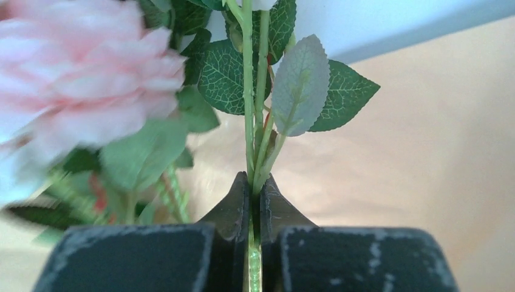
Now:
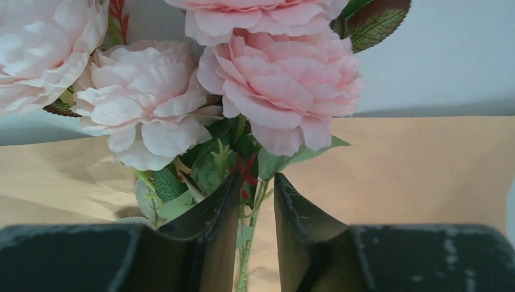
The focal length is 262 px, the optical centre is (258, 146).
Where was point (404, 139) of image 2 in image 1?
hidden
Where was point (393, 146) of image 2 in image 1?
hidden
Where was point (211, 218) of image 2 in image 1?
on the gripper
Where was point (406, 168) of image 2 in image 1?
[382, 128]
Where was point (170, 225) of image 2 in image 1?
on the gripper
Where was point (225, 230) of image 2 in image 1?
on the gripper
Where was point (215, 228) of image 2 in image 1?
on the gripper
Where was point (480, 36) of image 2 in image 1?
out of view
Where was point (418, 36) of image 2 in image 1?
out of view
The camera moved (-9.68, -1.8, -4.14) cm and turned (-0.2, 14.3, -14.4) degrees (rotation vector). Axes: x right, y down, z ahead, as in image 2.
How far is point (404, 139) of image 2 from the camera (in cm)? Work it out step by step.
In image 1: hidden, so can't triangulate
Estimated depth ≈ 22.8 cm
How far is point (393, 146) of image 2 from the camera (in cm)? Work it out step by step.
In image 1: hidden, so can't triangulate
Estimated depth ≈ 22.8 cm
